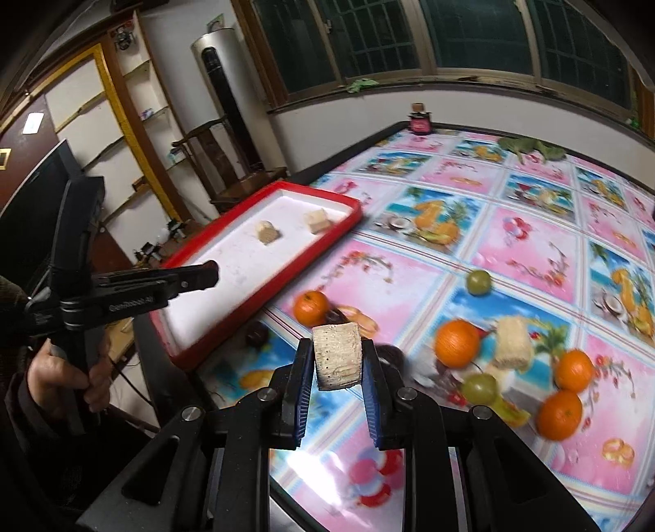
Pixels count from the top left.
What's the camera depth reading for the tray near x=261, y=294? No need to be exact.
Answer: 10 inches
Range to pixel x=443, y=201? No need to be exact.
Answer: 13 inches
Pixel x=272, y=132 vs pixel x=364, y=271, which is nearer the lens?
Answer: pixel x=364, y=271
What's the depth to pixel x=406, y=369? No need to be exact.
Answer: 7 inches
